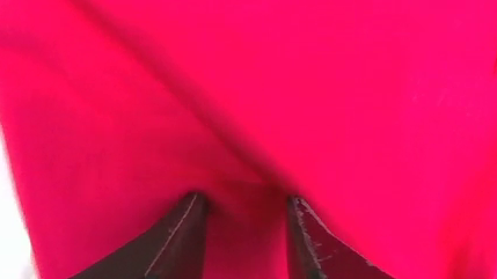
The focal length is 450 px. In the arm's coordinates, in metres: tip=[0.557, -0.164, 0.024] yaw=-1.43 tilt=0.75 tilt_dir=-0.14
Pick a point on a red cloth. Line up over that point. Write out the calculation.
Red cloth: pixel (379, 32)
Going straight down, the gripper lands at: (243, 202)
Error right in the picture ≈ 0.045 m
Error up in the picture ≈ 0.055 m
Picture right, in the arm's axes = (cos(yaw), sin(yaw)) = (cos(-1.43), sin(-1.43)) = (0.140, -0.990)
Picture up, in the arm's axes = (-sin(yaw), cos(yaw)) = (0.990, 0.140)
Move = error right * picture right + error up * picture up = 0.045 * (0.140, -0.990) + 0.055 * (0.990, 0.140) = (0.061, -0.037) m
New position = tip + move = (0.557, -0.164) + (0.061, -0.037) = (0.618, -0.201) m
Length of the move = sqrt(0.061^2 + (-0.037)^2) = 0.071 m
Lined up to begin with (within 0.02 m)? 0.071 >= 0.02, so no
